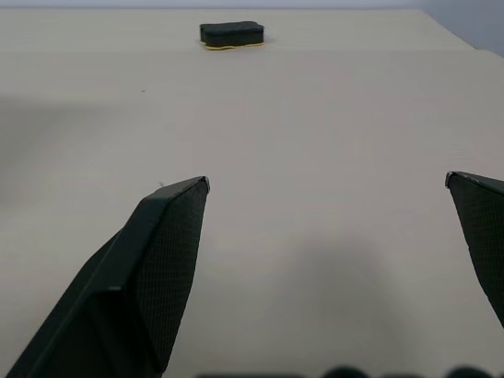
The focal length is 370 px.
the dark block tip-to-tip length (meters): 0.072
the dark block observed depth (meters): 0.402
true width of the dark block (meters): 0.028
